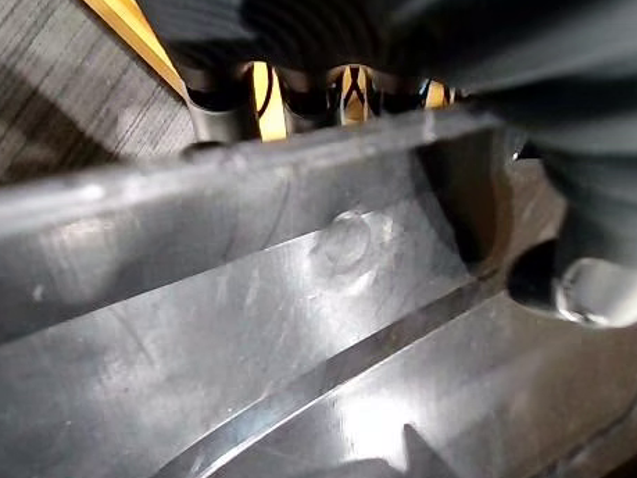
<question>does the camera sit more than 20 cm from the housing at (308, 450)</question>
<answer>no</answer>
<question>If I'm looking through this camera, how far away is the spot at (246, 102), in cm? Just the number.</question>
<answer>10.5</answer>
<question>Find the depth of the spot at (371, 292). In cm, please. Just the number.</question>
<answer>9.1</answer>
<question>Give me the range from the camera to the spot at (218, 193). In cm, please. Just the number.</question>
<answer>6.2</answer>
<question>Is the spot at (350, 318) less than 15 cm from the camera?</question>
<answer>yes</answer>
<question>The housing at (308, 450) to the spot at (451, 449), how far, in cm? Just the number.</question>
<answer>5.0</answer>
